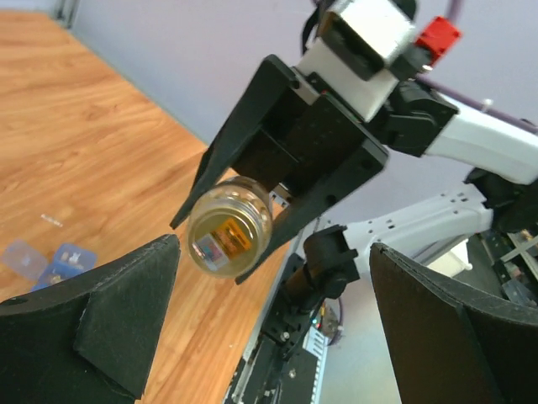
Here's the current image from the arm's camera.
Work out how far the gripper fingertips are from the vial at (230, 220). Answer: 27 mm.
